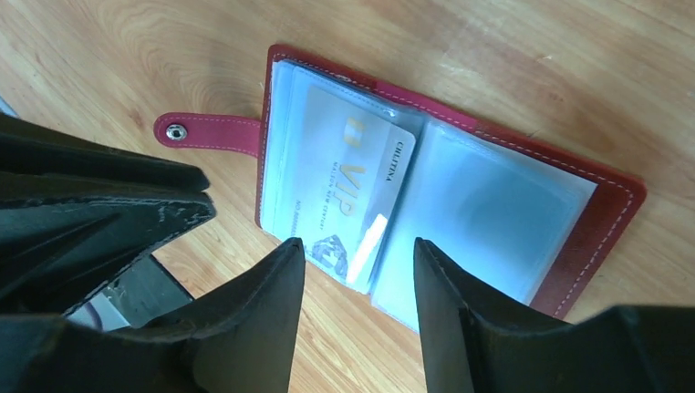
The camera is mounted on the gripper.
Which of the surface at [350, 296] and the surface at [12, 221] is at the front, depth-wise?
The surface at [12, 221].
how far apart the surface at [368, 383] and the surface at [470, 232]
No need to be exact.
131 mm.
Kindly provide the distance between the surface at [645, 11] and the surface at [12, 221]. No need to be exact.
198 mm.
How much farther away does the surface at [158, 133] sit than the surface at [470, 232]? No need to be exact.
48 mm.
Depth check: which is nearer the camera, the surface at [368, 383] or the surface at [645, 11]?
The surface at [645, 11].
